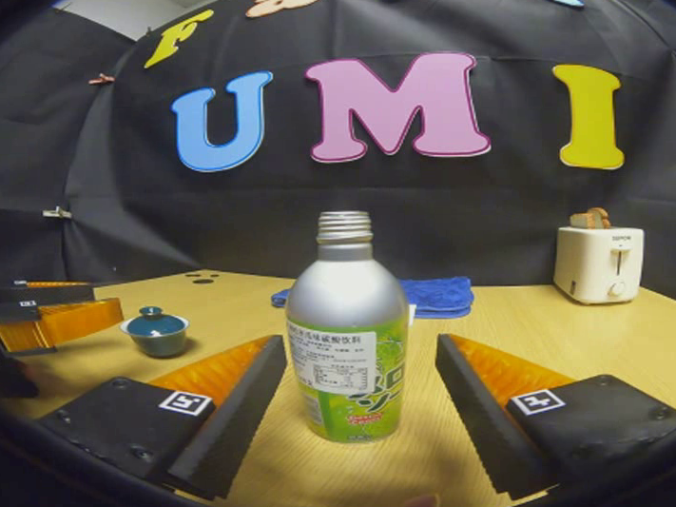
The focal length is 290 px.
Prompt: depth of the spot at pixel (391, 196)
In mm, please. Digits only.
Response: 547

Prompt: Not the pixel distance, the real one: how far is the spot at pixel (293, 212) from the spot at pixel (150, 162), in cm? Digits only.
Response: 47.5

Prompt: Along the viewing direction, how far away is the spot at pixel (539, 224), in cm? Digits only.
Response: 46.8

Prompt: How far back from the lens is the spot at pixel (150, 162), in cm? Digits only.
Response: 63.1

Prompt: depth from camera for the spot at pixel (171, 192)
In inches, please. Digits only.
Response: 27.3

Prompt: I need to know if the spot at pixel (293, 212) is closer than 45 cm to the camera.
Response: nope

